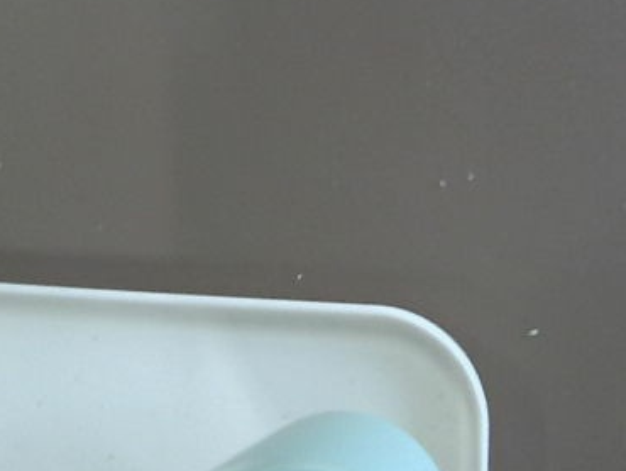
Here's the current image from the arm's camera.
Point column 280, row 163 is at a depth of 10 inches.
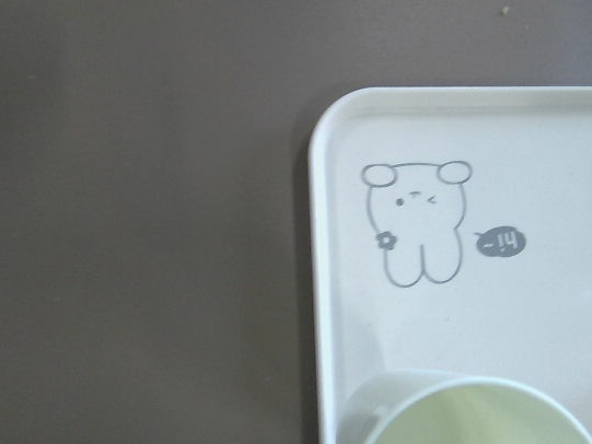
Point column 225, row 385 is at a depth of 9 inches.
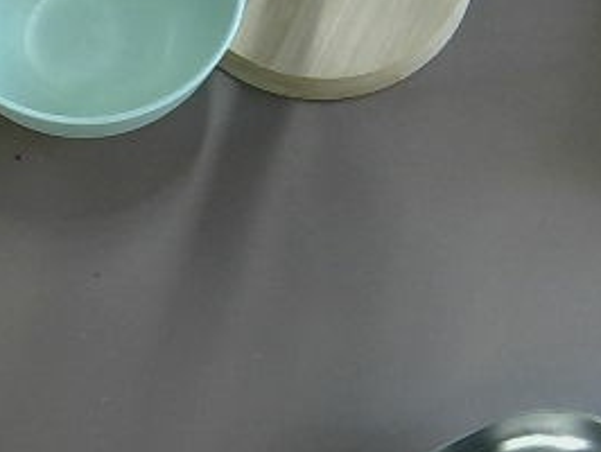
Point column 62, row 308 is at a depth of 17 inches.
